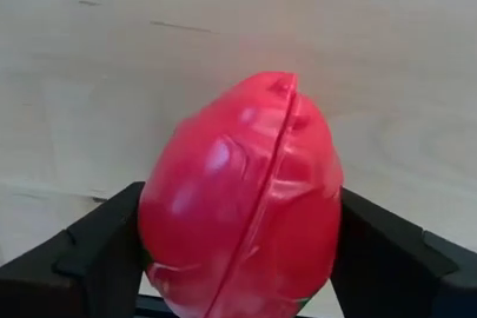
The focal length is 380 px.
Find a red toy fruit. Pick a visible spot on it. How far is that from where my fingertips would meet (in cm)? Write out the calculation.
Where the fingertips would meet: at (239, 202), depth ≈ 11.0 cm
Red toy fruit: at (239, 206), depth ≈ 7.1 cm
Forward = object depth - fingertip depth = 7.1 - 11.0 = -3.9 cm
Right of the fingertips ≈ -0.4 cm
Down from the fingertips ≈ -0.6 cm
Straight-line distance = sqrt(forward^2 + right^2 + down^2) = sqrt((-3.9)^2 + (-0.4)^2 + (-0.6)^2) = 4.0 cm
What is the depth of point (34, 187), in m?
0.139
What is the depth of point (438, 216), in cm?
12.2
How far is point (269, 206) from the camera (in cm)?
7.1
